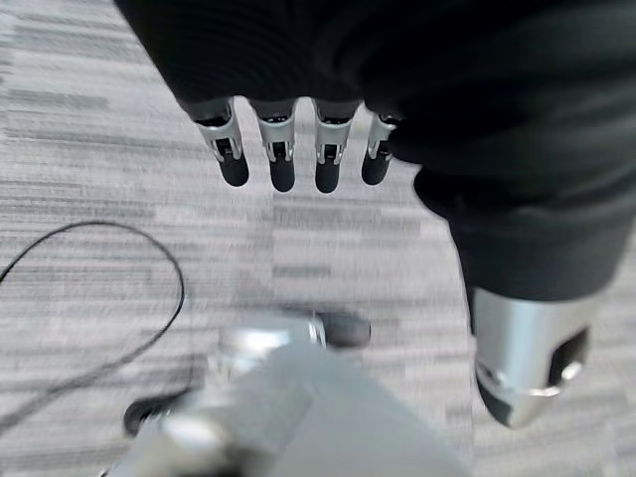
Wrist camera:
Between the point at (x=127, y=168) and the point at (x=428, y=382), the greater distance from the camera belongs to the point at (x=428, y=382).
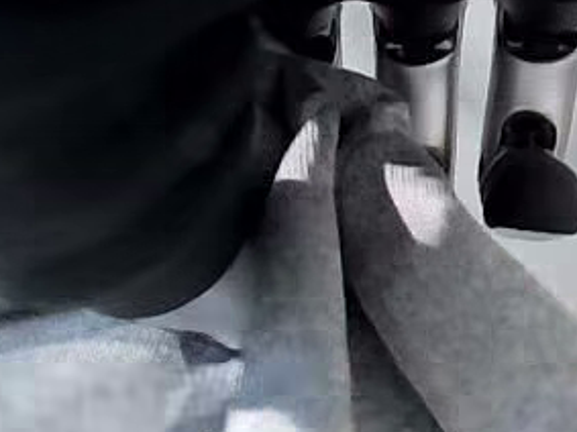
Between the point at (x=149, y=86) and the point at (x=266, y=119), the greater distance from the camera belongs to the point at (x=266, y=119).
